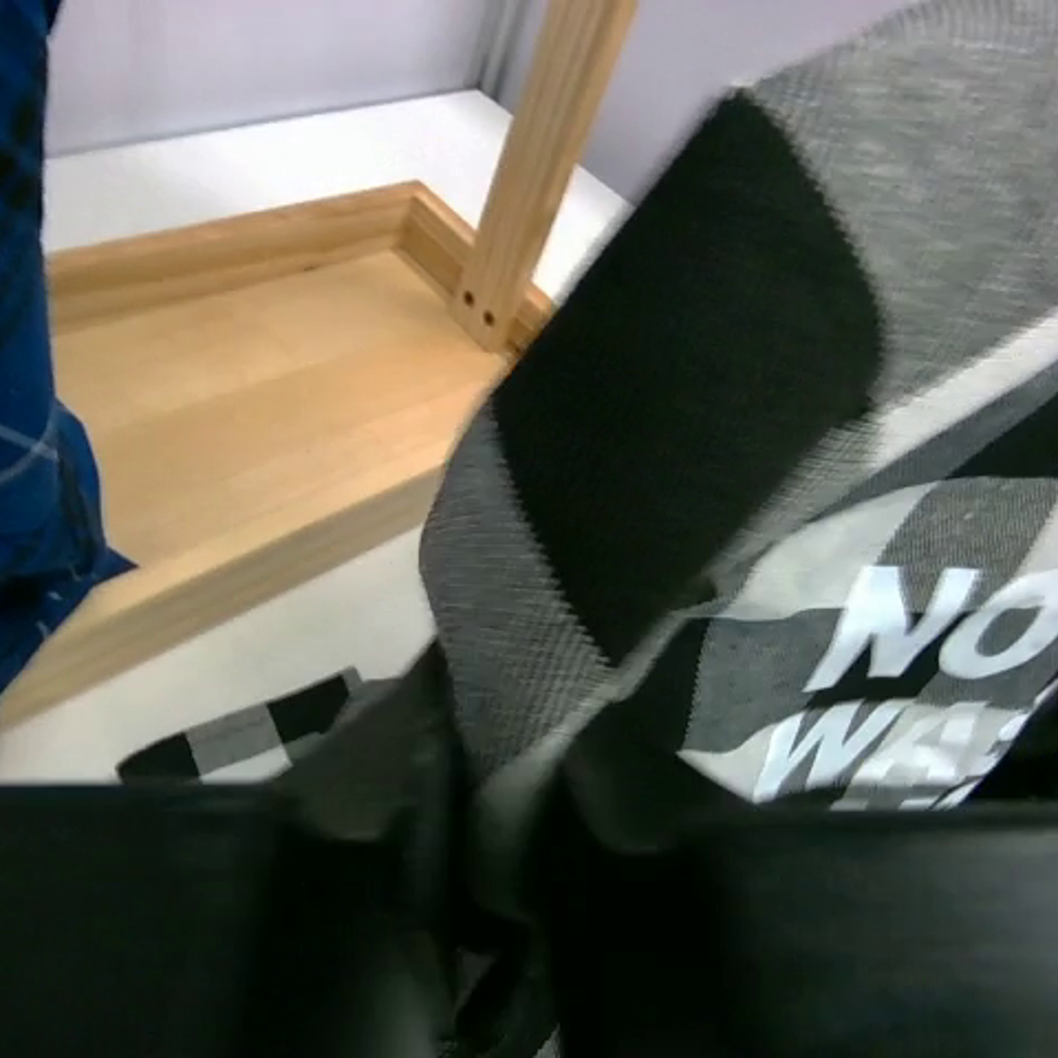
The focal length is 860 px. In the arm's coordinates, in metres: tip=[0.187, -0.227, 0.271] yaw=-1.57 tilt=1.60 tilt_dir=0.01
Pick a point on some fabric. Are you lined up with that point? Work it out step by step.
Fabric: pixel (699, 441)
Where the gripper would land, going straight down: (497, 641)
Offset right in the image ≈ 0.001 m
Offset up in the image ≈ -0.024 m (measured in the arm's xy plane; from this camera angle, the point appears above the landing spot)
Image right, in the arm's axes = (cos(yaw), sin(yaw)) = (cos(-1.57), sin(-1.57)) = (0.001, -1.000)
Image up, in the arm's axes = (-sin(yaw), cos(yaw)) = (1.000, 0.001)
Move = offset right * image right + offset up * image up = 0.001 * (0.001, -1.000) + (-0.024) * (1.000, 0.001) = (-0.024, -0.001) m
Goal = tip + move = (0.187, -0.227) + (-0.024, -0.001) = (0.163, -0.228) m
Distance to move = sqrt((-0.024)^2 + (-0.001)^2) = 0.024 m
Lined up (within 0.02 m)? 0.024 >= 0.02, so no
